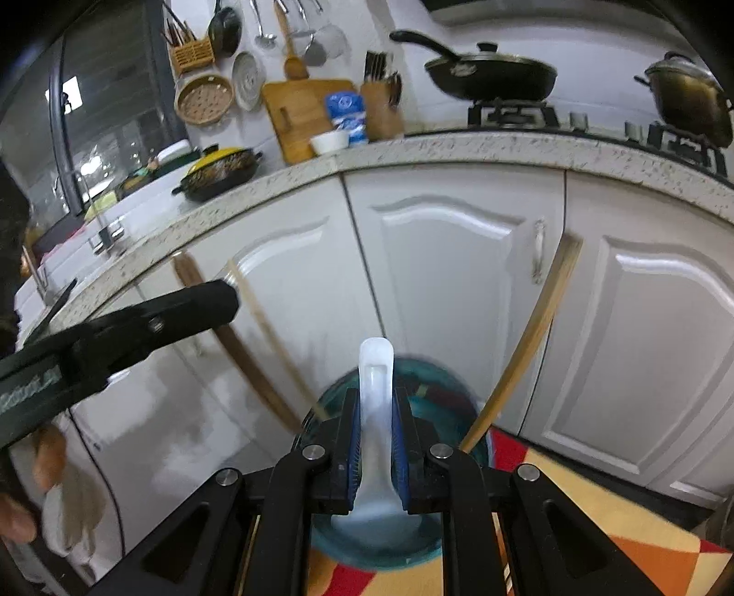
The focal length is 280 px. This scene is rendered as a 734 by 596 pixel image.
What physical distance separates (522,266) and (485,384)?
0.343m

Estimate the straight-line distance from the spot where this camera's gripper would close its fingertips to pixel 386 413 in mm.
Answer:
20

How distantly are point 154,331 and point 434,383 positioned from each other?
0.478ft

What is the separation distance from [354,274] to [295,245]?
18.5 centimetres

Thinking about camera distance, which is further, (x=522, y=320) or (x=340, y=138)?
(x=340, y=138)

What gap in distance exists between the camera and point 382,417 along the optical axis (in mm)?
109

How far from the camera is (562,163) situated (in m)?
0.246

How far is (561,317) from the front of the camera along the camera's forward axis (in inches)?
15.69

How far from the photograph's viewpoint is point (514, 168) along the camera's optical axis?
1.026ft

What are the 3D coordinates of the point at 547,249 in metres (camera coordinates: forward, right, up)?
(0.353, 0.267, 0.114)

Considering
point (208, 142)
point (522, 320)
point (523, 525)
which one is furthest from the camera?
point (208, 142)

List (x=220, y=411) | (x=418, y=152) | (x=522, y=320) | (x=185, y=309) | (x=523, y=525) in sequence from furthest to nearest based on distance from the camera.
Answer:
(x=220, y=411) → (x=522, y=320) → (x=418, y=152) → (x=185, y=309) → (x=523, y=525)

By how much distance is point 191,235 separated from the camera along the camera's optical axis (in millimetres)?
363

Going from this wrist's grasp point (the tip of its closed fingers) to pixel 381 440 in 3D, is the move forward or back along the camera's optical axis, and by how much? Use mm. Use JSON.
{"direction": "back", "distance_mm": 21}

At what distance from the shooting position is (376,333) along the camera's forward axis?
2.665 ft

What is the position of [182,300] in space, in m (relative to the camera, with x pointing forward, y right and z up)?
(0.088, -0.069, 0.009)

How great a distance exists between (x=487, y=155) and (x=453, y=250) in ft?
0.655

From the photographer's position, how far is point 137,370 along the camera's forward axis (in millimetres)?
366

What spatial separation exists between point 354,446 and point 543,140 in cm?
38.1

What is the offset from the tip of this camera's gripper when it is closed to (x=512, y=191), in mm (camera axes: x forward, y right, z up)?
(210, 205, 231)

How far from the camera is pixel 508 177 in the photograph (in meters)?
0.330

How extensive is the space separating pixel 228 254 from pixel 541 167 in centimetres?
51.0

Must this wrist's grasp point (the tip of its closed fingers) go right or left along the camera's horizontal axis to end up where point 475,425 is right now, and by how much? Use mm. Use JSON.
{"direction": "right", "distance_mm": 53}

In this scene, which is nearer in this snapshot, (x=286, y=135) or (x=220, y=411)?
(x=220, y=411)

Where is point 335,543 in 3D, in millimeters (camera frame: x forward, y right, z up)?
(117, -18, -116)

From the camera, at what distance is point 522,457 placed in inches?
8.89

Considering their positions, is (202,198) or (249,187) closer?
(249,187)
